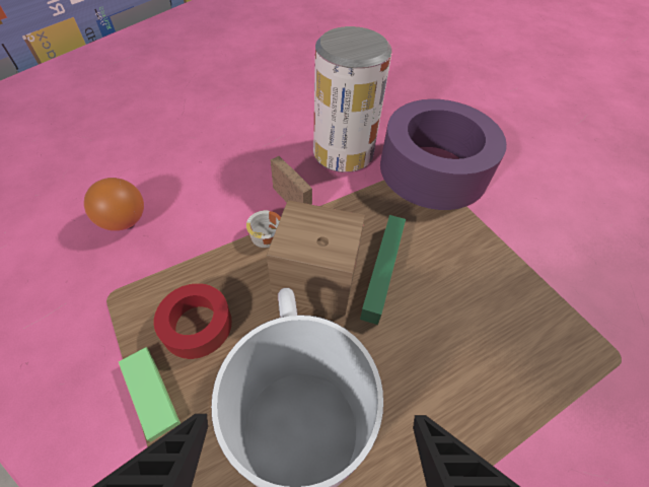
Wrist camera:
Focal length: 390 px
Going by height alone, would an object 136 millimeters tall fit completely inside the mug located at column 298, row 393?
Nope
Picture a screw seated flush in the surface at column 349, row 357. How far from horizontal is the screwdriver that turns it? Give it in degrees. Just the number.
1
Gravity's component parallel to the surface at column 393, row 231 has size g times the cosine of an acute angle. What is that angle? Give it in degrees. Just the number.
90
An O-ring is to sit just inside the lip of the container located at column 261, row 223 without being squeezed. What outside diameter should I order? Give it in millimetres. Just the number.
25
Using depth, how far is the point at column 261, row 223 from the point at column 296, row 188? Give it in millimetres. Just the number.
48
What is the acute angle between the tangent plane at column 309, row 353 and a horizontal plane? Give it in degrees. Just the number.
89
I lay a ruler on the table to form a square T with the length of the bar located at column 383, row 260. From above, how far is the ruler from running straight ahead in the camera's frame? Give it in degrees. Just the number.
72
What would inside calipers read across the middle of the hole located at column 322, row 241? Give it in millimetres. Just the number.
9
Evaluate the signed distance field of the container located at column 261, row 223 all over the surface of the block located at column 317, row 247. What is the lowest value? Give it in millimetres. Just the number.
11
